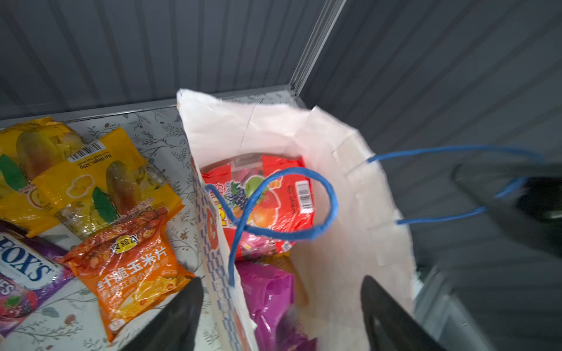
Which way must the orange packet seen at [131, 267] move, left or right in the image, to line up with the gripper?
right
To bring the red snack packet seen at [267, 197] over to the orange packet seen at [131, 267], does the robot need to move it down or up in the image?
down
which way from the gripper is the red snack packet seen at [267, 197] in the image, left or right?
left
